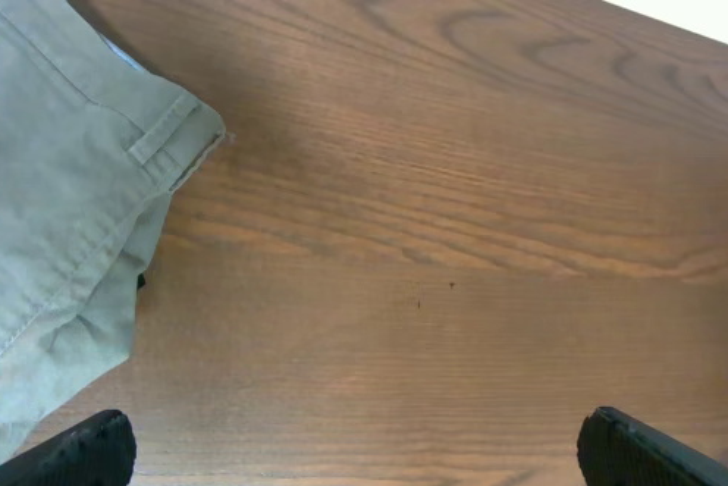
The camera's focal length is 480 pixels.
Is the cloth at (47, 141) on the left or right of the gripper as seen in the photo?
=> left
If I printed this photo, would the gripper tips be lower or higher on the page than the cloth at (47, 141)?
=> Lower.
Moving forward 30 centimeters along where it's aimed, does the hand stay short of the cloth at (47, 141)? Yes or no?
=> No.
